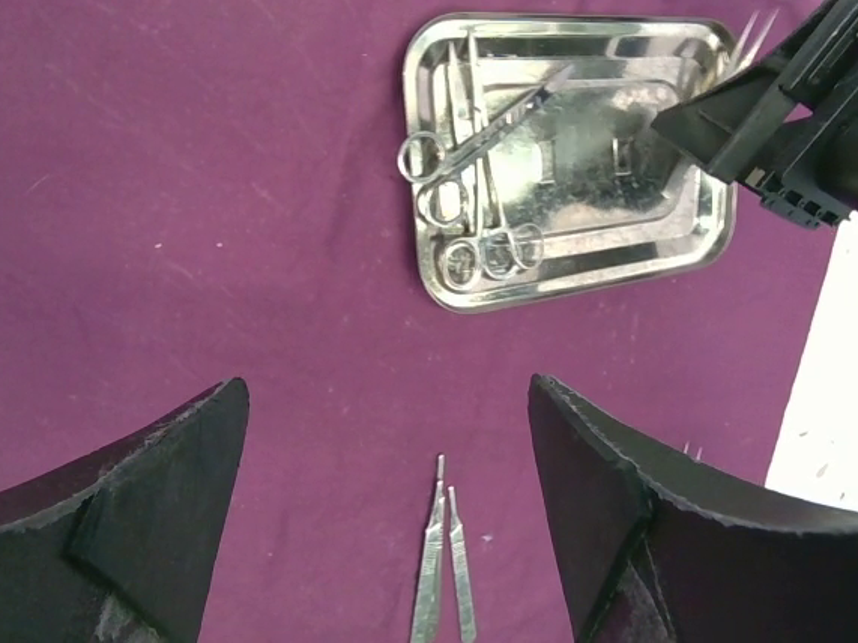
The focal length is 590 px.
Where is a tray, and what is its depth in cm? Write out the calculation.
Position in the image: (640, 65)
Edges: (567, 17), (570, 292)
Span in pixels = sqrt((570 - 567)**2 + (292 - 17)**2) = 275 px
Actual span ~ 16.7 cm
Distance = focal length * actual span / span in pixels = 590 * 16.7 / 275 = 35.8 cm
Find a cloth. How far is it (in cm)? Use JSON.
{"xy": [173, 206], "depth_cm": 28.4}
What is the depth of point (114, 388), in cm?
28.8
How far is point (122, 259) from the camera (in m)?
0.280
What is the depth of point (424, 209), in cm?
33.0
